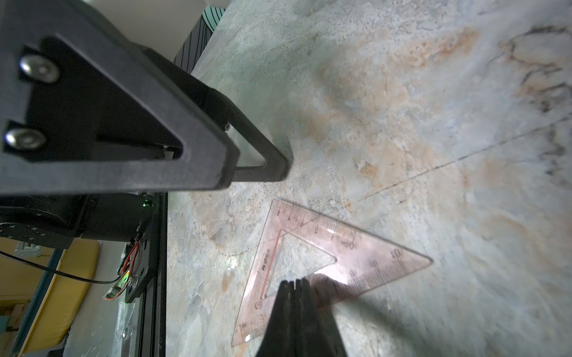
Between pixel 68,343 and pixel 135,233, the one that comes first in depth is pixel 135,233.
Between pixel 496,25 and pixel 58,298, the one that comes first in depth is pixel 496,25.
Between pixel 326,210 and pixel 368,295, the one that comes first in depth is pixel 368,295.
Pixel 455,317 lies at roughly 6.2 centimetres from the camera.
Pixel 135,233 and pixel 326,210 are 29.6 centimetres apart.
